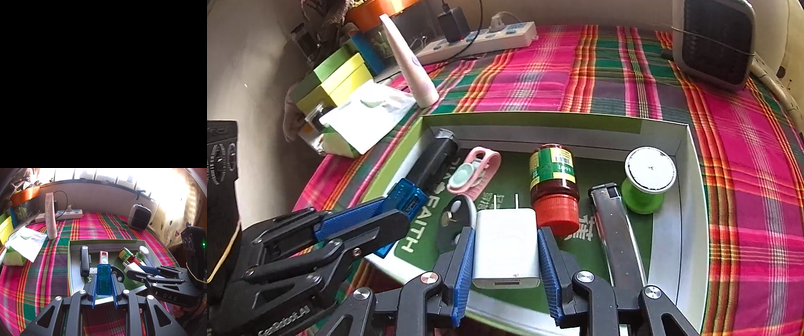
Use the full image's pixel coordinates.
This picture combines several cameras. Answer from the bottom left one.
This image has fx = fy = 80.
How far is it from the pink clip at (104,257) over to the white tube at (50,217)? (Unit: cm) 18.1 centimetres
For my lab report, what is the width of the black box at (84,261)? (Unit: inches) 0.9 inches
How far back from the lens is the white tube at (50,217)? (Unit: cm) 16.3 centimetres
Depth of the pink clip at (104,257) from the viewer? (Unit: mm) 178 millimetres
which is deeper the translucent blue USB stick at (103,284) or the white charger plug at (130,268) the white charger plug
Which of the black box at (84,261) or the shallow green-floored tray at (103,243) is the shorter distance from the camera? the black box
